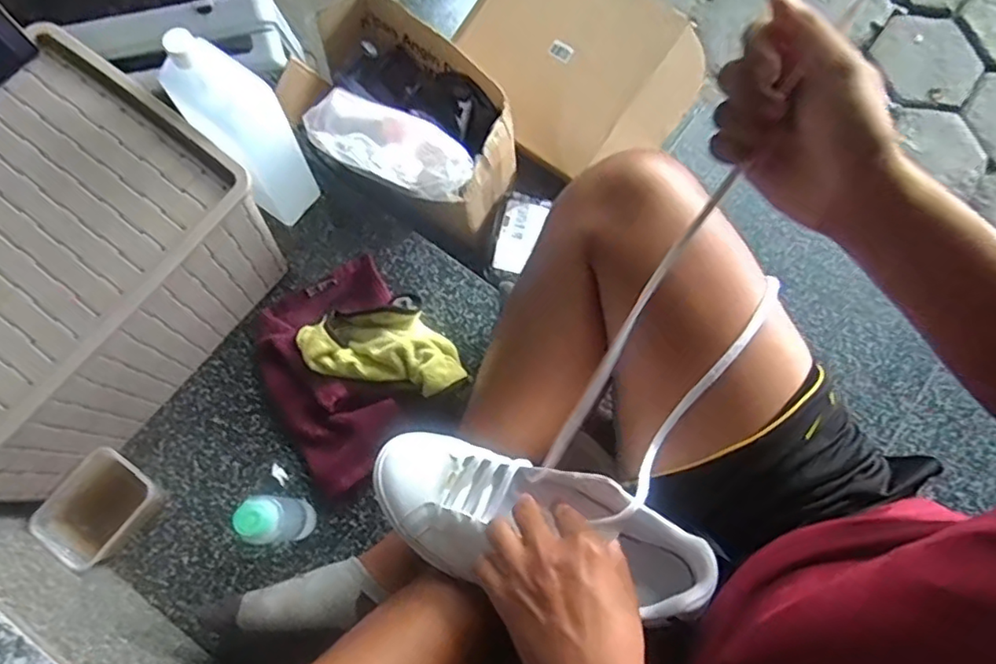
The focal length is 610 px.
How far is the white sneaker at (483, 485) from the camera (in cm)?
49.5
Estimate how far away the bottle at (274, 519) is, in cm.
59.3
